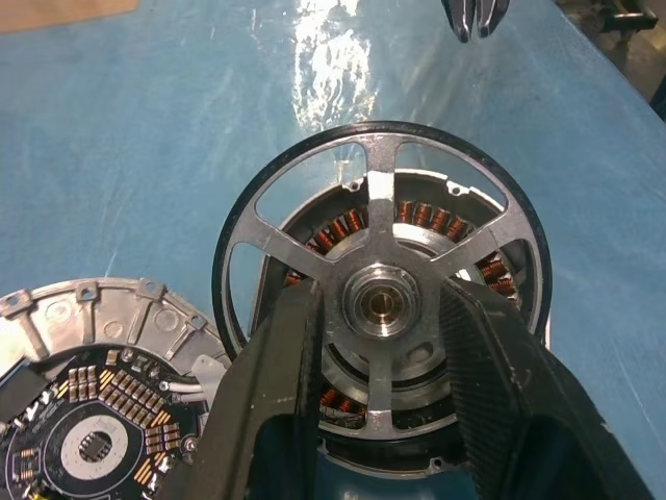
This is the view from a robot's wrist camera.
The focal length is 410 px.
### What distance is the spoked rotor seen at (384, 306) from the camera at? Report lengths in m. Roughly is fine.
~0.11 m

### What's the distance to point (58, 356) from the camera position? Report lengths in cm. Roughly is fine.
~11 cm

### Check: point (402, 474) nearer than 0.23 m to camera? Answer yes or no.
Yes

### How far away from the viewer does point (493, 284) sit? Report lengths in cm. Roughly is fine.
~12 cm

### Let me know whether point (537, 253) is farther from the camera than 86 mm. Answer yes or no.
Yes

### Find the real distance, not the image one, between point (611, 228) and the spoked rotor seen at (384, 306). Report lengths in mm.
~127 mm

